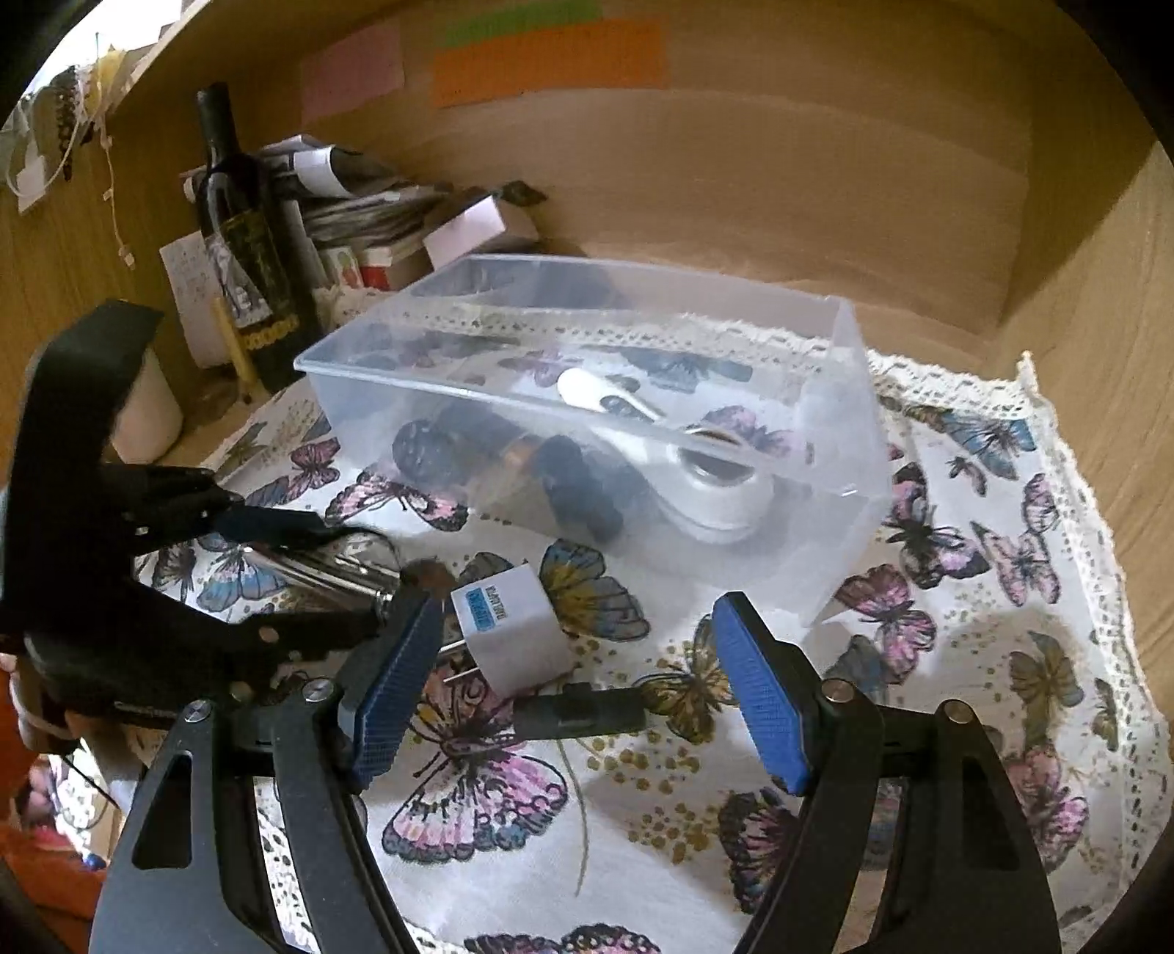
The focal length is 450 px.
Q1. The white cube adaptor less wide than 0.68 in? Return JSON.
A1. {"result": false}

